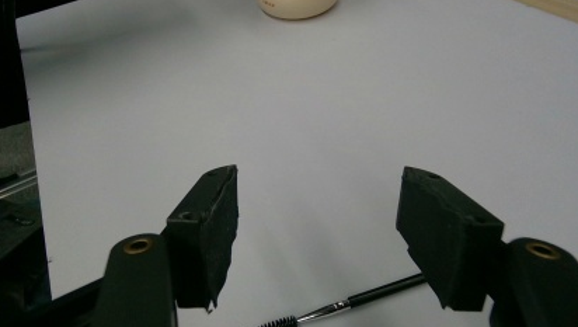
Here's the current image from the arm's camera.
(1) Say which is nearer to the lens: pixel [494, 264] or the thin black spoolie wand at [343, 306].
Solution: pixel [494, 264]
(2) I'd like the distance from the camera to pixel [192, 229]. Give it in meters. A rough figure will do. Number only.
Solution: 0.07
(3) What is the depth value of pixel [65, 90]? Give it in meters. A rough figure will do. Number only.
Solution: 0.32
